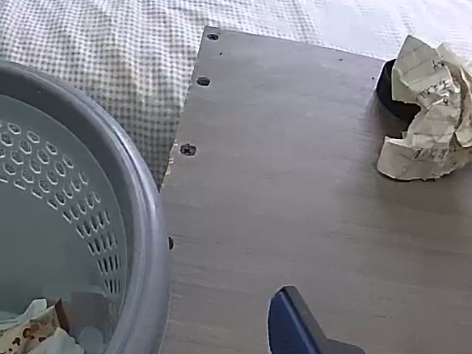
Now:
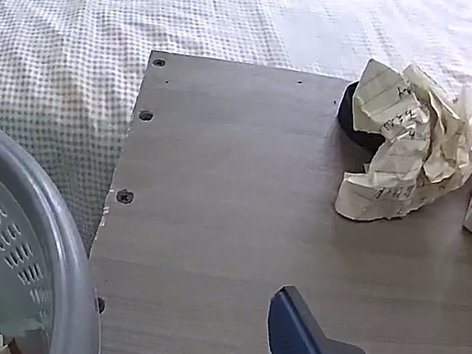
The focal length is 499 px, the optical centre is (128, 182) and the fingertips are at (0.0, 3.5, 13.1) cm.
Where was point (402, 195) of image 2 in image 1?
[437, 157]
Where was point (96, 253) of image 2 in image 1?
[165, 195]
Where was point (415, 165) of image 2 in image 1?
[448, 130]
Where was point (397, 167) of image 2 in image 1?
[433, 130]
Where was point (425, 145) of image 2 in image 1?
[457, 113]
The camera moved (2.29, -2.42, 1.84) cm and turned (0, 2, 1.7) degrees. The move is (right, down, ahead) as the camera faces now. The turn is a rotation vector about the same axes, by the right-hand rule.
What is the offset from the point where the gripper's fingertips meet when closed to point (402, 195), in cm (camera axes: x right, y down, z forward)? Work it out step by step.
In image 1: (437, 157)
Lens distortion: too large to triangulate
Depth by eye ≈ 21.5 cm
Right of the camera ≈ 13.3 cm
Down from the camera ≈ 0.6 cm
From the fingertips = (right, down, depth) - fingertips = (13.3, 0.6, 21.5) - (0.0, 3.5, 13.1) = (13.3, -2.9, 8.4) cm
Between the fingers? no
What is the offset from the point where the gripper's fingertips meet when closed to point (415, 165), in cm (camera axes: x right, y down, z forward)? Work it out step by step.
In image 1: (448, 130)
Lens distortion: too large to triangulate
Depth by eye ≈ 21.2 cm
Right of the camera ≈ 13.9 cm
Down from the camera ≈ -0.8 cm
From the fingertips = (right, down, depth) - fingertips = (13.9, -0.8, 21.2) - (0.0, 3.5, 13.1) = (13.9, -4.3, 8.1) cm
Between the fingers? no
